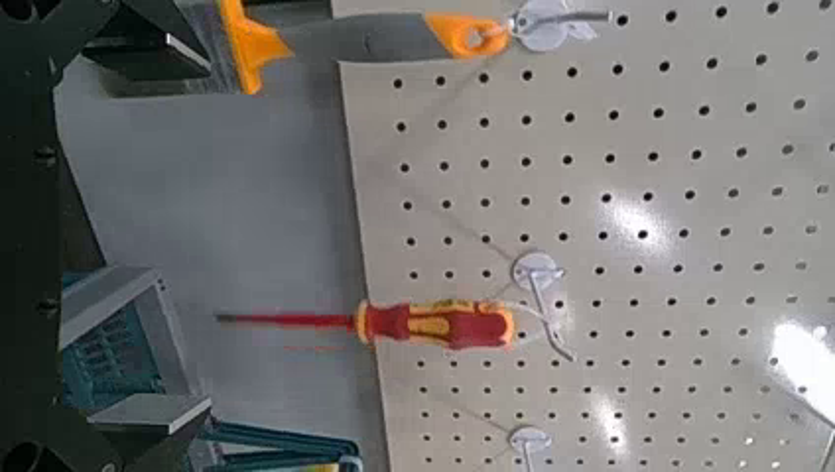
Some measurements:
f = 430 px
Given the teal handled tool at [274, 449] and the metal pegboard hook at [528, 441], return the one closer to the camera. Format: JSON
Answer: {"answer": "teal handled tool"}
